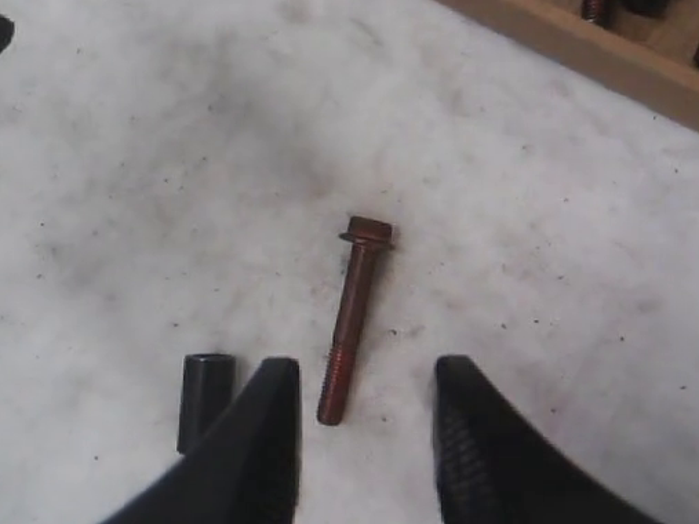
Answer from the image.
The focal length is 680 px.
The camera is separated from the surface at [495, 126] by 0.239 metres.
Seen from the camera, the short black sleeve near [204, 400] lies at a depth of 0.242 metres.
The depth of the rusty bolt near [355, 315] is 0.237 metres.
